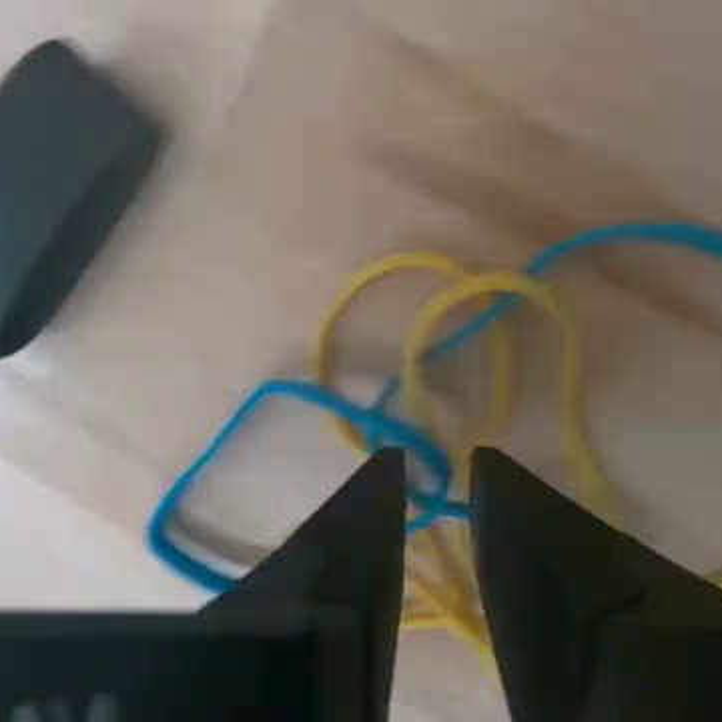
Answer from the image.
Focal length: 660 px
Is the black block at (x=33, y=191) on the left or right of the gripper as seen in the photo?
left
